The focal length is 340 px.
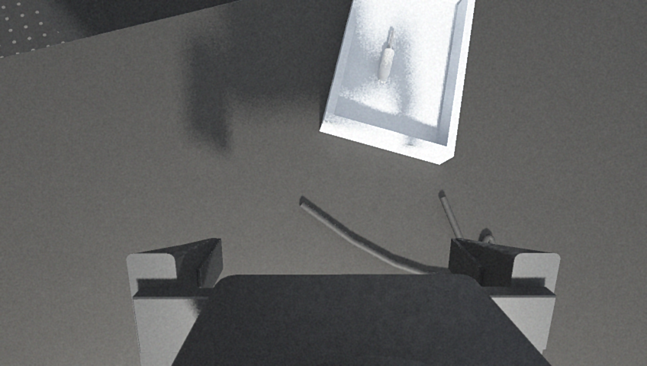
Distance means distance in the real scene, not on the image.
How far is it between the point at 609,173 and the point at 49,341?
394 millimetres

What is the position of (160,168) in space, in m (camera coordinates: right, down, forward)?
(-0.103, -0.009, 0.214)

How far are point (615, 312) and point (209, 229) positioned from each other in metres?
0.286

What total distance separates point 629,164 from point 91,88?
15.77 inches

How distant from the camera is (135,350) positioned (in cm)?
19.0

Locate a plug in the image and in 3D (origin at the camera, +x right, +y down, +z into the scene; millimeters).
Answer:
(387, 59), at (46, -89, 245)

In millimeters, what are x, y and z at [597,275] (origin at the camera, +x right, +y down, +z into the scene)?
(198, 67, 245)

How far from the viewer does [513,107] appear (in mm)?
266

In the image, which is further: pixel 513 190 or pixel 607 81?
pixel 607 81

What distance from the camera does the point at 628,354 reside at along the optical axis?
0.235 meters

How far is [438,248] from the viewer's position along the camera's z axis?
231 millimetres

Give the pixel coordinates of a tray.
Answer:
(410, 81)

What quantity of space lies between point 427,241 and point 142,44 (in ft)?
0.773

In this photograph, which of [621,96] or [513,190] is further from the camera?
[621,96]

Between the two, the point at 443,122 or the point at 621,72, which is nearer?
the point at 443,122

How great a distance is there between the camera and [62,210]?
0.200m

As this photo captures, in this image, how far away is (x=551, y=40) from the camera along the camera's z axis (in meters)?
0.287

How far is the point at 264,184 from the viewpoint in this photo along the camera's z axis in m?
0.222

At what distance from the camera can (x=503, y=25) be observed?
0.926 feet
